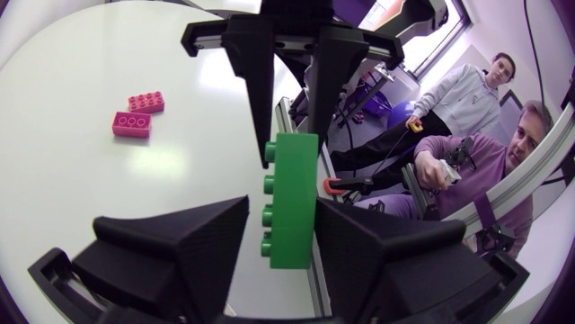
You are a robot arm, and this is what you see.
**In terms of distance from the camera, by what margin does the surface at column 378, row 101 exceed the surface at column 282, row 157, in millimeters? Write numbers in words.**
two thousand four hundred thirty-two millimetres

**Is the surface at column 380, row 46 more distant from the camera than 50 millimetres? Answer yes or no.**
yes

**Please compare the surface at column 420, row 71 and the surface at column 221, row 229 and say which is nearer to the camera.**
the surface at column 221, row 229

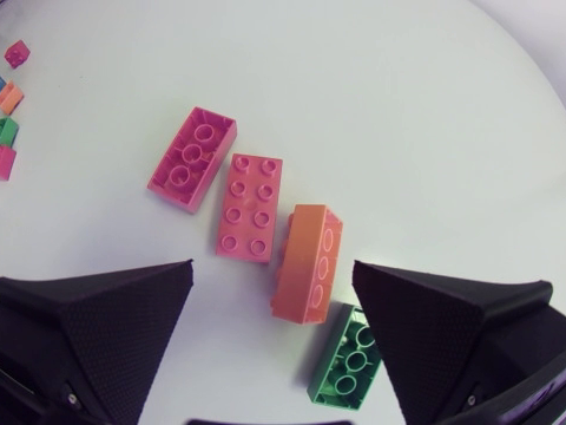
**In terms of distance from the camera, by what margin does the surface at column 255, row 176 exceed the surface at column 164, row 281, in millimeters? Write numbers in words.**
seventy-three millimetres

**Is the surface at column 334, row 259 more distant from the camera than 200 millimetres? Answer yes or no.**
no

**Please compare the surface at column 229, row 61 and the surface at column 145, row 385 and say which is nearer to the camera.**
the surface at column 145, row 385

